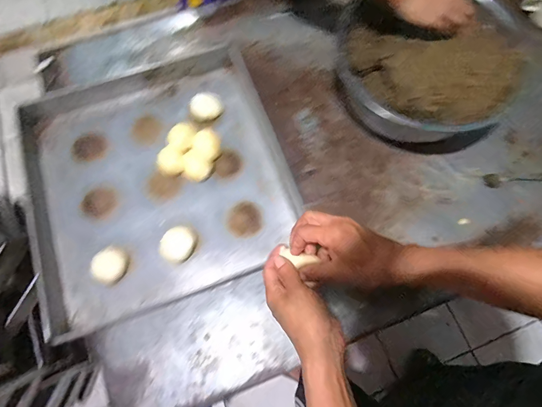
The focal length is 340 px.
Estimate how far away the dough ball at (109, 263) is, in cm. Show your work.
Edge pixels: (89, 265), (129, 265)
True size ≈ 6.9 cm
Size in pixels = 129 − 89 = 40 px
Distance from the camera = focal length × true size ÷ size in pixels = 340 × 6.9 ÷ 40 = 58.6 cm
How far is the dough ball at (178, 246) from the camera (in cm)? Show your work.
Edge pixels: (159, 244), (196, 244)
True size ≈ 6.9 cm
Size in pixels = 196 − 159 = 37 px
Distance from the camera = focal length × true size ÷ size in pixels = 340 × 6.9 ÷ 37 = 63.4 cm
